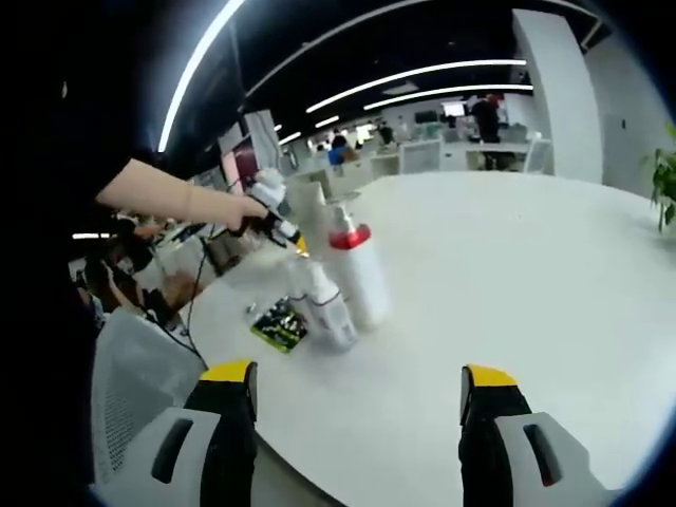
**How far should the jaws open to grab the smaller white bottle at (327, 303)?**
around 3.5 cm

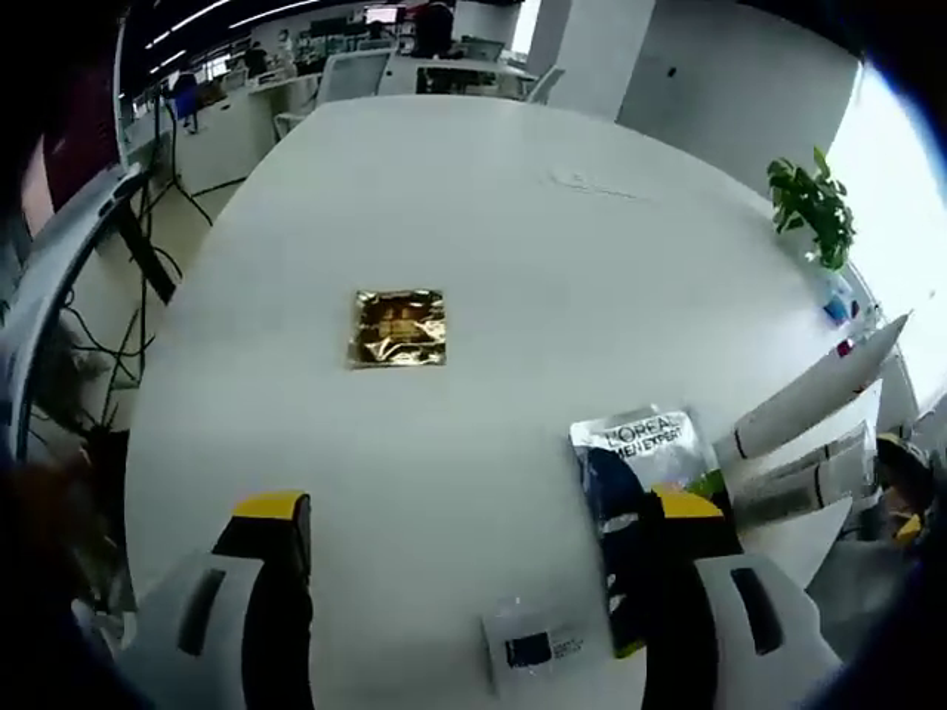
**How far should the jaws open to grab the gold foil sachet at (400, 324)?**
around 6.1 cm

